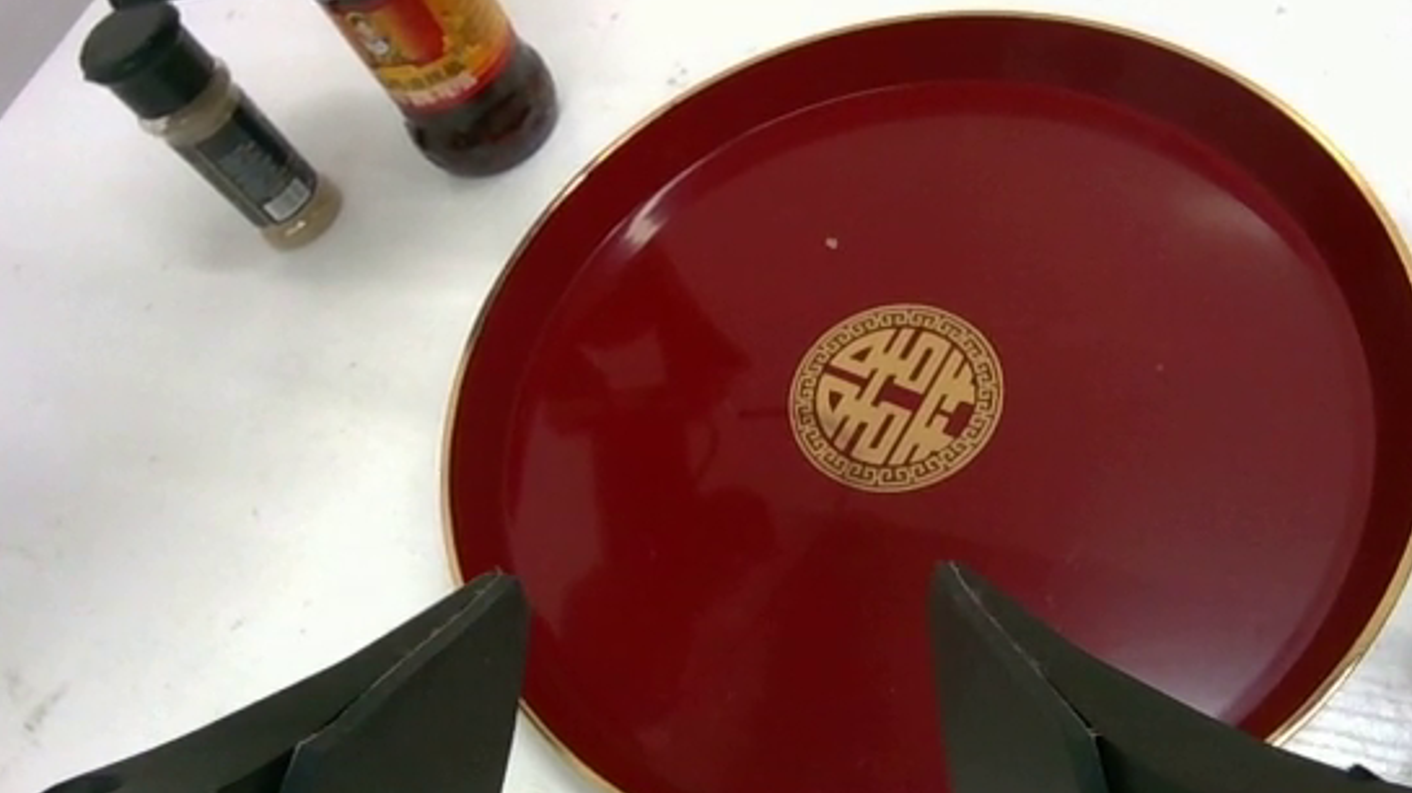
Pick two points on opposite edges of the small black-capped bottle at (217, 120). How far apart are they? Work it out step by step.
Physical size ≈ 3.4 cm
Edge pixels: (181, 156), (242, 96)
Size in the image = sqrt((242 - 181)^2 + (156 - 96)^2) = 86 px
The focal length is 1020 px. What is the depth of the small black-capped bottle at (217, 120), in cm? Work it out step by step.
Distance from the camera = focal length * physical size / size in the image = 1020 * 3.4 / 86 = 40.3 cm
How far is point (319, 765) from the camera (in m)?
0.08
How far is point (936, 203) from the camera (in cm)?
36.7
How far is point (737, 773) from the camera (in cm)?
29.2
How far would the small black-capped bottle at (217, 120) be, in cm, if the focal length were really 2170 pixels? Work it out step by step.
Distance from the camera = focal length * physical size / size in the image = 2170 * 3.4 / 86 = 85.8 cm
